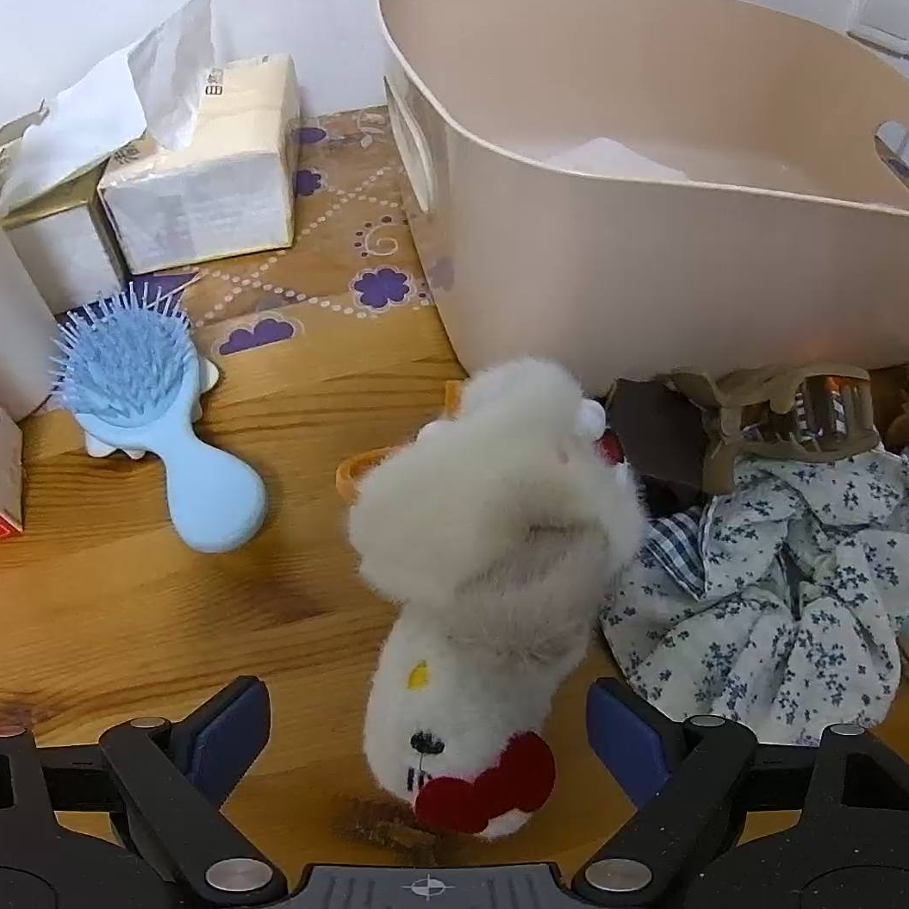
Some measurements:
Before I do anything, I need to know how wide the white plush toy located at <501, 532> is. 6.2 centimeters.
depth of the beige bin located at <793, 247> 15.6 centimeters.
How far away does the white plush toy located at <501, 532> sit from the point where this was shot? 14.4 centimeters.
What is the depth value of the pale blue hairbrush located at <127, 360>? 22.4 centimeters.
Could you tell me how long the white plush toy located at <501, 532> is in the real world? 11.9 centimeters.
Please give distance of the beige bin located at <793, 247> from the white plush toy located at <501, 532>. 12.8 centimeters.
